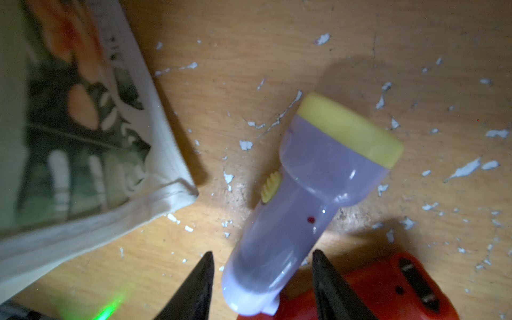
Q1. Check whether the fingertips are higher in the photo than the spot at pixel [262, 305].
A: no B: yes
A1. B

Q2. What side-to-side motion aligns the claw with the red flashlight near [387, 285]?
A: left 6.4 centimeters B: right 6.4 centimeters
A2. B

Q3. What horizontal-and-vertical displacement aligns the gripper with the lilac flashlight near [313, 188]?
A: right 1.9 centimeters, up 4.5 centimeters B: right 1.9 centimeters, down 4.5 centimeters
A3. A

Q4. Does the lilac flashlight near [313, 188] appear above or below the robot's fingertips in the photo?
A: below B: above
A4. B

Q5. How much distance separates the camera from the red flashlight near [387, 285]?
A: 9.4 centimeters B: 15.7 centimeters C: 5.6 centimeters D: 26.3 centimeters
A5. A

